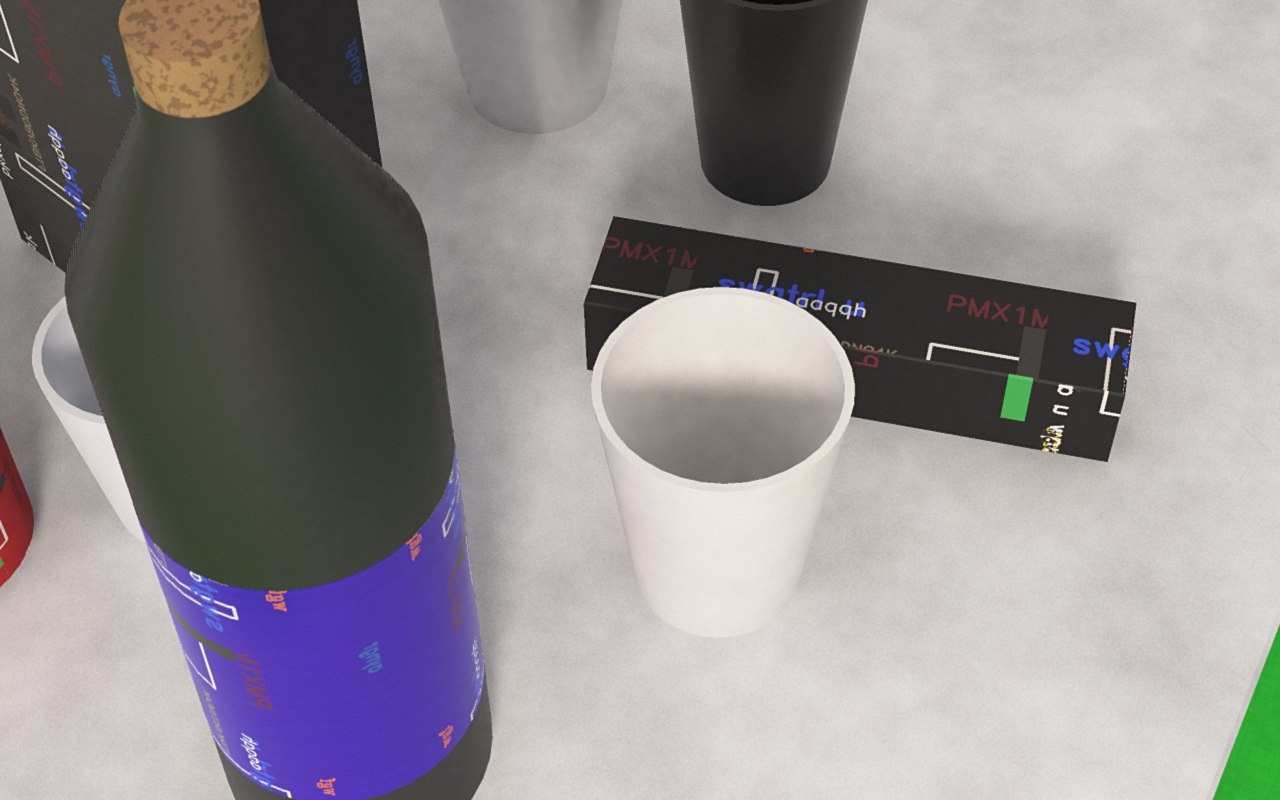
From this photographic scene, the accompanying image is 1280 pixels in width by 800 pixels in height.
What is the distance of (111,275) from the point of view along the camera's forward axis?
1.584ft

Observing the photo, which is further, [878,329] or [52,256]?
[52,256]

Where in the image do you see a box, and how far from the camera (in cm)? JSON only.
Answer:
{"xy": [904, 333], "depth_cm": 74.9}

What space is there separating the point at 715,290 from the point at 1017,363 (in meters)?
0.125

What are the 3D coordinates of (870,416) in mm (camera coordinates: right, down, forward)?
(84, 6, 771)

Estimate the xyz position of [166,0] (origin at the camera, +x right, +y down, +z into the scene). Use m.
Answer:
(-0.102, -0.086, 0.453)

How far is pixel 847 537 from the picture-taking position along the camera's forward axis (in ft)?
2.432

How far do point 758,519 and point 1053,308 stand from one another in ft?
0.557

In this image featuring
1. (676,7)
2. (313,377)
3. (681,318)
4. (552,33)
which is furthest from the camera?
(676,7)

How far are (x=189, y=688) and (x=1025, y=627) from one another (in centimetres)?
28.3

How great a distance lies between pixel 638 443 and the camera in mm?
706

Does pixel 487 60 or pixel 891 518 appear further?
pixel 487 60

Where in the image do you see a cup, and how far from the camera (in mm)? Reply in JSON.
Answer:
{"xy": [721, 424], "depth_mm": 720}

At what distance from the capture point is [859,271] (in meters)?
0.767

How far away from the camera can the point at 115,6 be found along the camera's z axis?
2.099 ft

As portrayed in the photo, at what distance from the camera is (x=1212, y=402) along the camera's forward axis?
2.550 ft

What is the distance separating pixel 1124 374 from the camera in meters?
0.736

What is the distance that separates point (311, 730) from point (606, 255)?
9.52 inches

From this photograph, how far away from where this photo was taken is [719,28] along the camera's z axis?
766 mm
